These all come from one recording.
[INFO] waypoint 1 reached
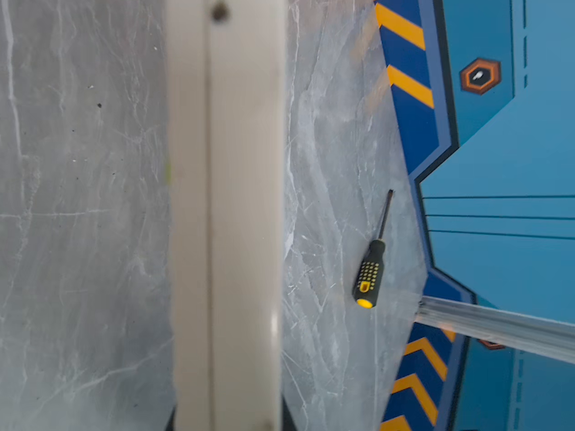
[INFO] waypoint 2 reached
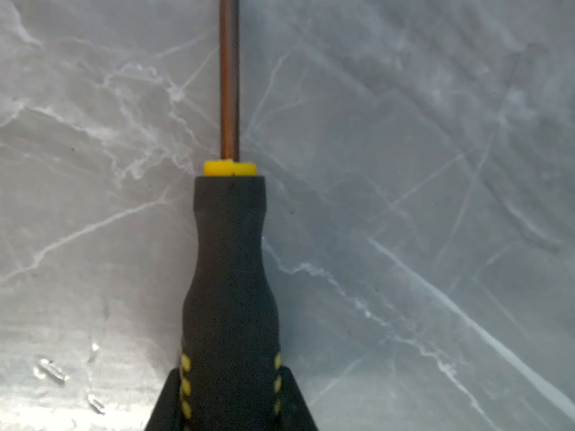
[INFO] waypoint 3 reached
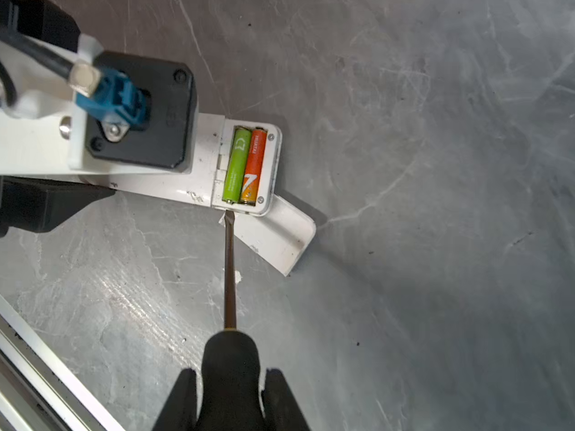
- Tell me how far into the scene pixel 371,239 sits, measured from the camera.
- Roughly 0.208 m.
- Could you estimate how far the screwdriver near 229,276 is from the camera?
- Roughly 0.138 m.
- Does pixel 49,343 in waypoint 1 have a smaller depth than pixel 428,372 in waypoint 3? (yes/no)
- Yes.
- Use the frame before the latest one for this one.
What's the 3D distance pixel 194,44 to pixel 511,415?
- Roughly 0.158 m.
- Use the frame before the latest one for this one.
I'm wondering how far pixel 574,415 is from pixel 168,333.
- Roughly 0.148 m.
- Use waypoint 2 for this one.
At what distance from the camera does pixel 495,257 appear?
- Roughly 0.113 m.
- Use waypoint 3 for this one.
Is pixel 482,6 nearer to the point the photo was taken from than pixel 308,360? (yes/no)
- No.
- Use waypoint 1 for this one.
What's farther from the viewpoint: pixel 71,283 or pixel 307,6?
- Pixel 307,6.
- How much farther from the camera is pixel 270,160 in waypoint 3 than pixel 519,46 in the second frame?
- 0.091 m.
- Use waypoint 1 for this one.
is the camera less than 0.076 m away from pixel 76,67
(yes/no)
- No.
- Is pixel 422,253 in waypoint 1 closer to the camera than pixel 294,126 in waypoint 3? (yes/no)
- No.
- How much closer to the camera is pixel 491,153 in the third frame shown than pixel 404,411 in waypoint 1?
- 0.415 m.
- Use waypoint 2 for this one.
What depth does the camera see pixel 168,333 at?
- Roughly 0.091 m.
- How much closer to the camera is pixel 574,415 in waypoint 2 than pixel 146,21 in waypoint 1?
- 0.047 m.
